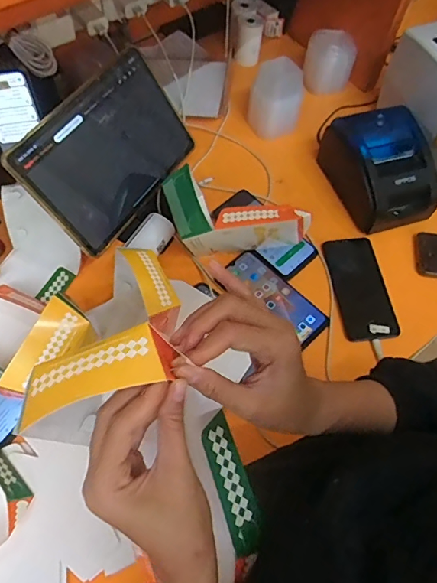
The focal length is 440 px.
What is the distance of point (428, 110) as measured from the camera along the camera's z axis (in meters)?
0.691

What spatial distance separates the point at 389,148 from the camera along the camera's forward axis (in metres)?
0.665

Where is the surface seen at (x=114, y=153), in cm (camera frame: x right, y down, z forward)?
(-15.8, -20.8, 66.4)

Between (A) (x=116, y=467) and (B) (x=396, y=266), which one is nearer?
(A) (x=116, y=467)

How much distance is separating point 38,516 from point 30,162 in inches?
16.13

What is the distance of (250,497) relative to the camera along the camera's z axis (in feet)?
1.110

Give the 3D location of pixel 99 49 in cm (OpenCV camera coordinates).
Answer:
(-22.7, -46.1, 83.8)

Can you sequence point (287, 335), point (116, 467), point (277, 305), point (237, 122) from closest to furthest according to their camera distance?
1. point (116, 467)
2. point (287, 335)
3. point (277, 305)
4. point (237, 122)

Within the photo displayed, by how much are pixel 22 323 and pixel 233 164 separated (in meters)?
0.444

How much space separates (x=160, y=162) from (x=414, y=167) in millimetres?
387

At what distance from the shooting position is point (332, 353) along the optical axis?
0.604 m

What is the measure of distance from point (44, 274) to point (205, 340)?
450 millimetres

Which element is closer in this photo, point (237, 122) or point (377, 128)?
point (377, 128)

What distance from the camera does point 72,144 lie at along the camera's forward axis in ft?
2.089

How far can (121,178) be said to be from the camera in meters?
0.691

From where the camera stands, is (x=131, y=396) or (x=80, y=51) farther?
(x=80, y=51)

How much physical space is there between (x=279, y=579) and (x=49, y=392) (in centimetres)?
22.6

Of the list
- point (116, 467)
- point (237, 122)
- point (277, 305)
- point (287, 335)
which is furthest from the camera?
point (237, 122)

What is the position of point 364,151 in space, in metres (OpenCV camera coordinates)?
(0.219, -0.211, 0.661)

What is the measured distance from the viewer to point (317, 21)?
33.32 inches

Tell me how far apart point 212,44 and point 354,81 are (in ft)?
0.984

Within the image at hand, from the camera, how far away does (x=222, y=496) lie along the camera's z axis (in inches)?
12.78

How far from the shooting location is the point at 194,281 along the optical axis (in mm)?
660
